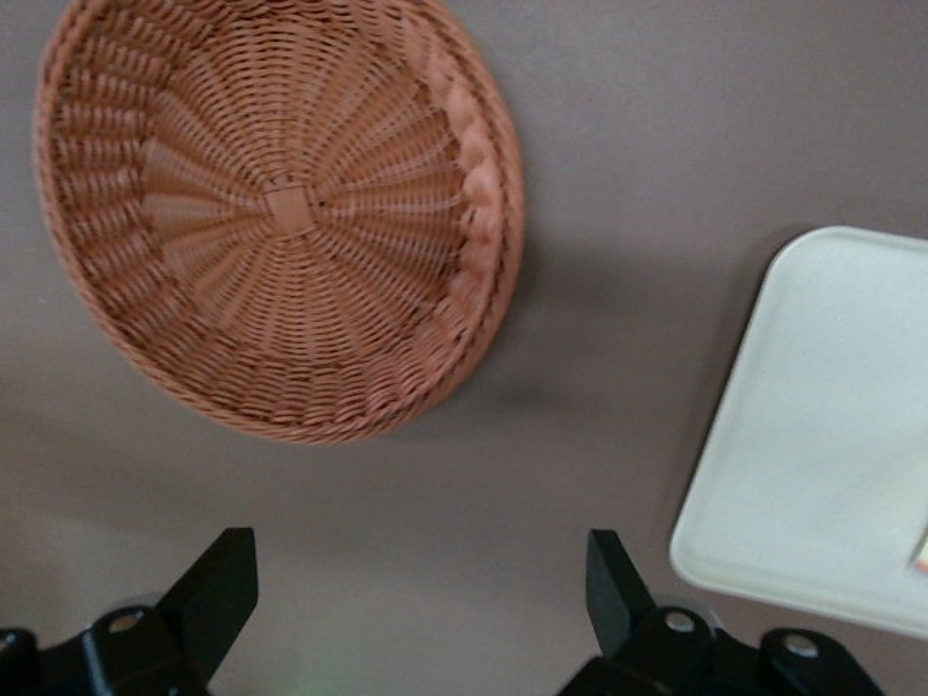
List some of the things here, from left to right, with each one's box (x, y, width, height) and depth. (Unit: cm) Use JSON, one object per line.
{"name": "brown wicker basket", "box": [36, 0, 487, 442], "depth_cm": 36.5}
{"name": "white plastic tray", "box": [671, 228, 257, 410], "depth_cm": 38.5}

